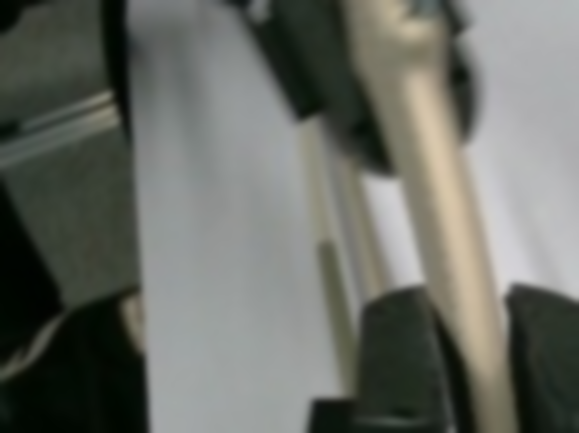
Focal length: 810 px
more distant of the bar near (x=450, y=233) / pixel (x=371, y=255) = pixel (x=371, y=255)
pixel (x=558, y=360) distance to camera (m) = 0.081
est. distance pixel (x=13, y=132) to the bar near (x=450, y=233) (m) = 1.572
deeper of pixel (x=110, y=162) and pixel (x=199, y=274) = pixel (x=110, y=162)
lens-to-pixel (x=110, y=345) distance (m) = 0.390
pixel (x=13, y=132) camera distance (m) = 1.572
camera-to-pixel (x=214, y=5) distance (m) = 0.368
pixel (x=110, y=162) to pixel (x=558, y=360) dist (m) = 1.390
